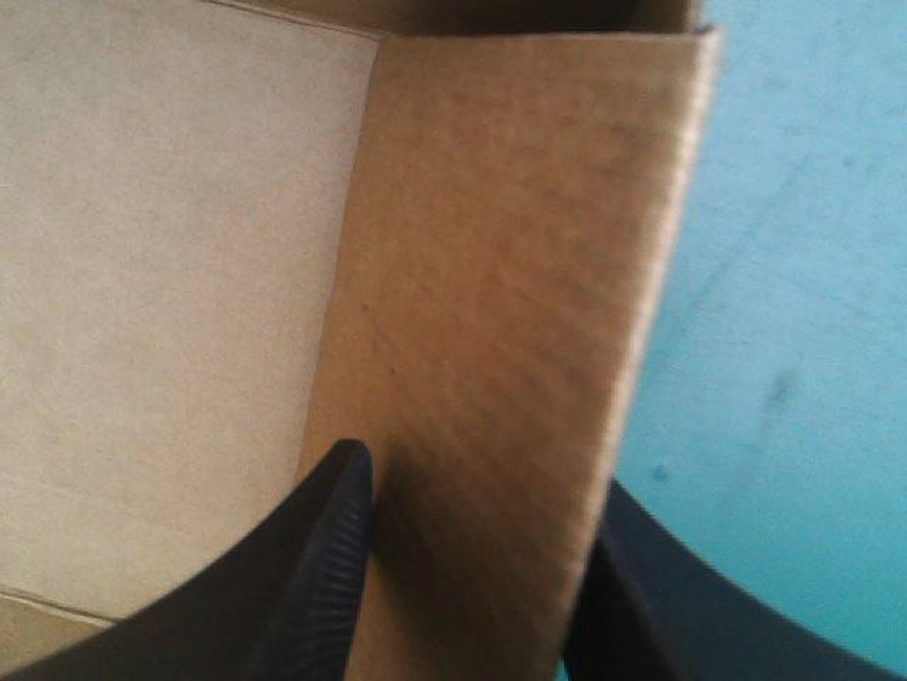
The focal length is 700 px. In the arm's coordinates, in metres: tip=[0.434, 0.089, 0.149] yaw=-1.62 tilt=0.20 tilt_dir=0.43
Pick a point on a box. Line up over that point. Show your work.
Box: pixel (301, 226)
Where the gripper would land: (459, 491)
Gap right in the image: about -0.045 m
Gap up in the image: about 0.041 m
Image right, in the arm's axes = (cos(yaw), sin(yaw)) = (cos(-1.62), sin(-1.62)) = (-0.049, -0.999)
Image up, in the arm's axes = (-sin(yaw), cos(yaw)) = (0.999, -0.049)
Move = gap right * image right + gap up * image up = -0.045 * (-0.049, -0.999) + 0.041 * (0.999, -0.049) = (0.043, 0.043) m
Goal = tip + move = (0.434, 0.089) + (0.043, 0.043) = (0.477, 0.132) m
Distance to move = sqrt(0.043^2 + 0.043^2) = 0.061 m
Lined up to begin with (within 0.02 m)? 0.061 >= 0.02, so no
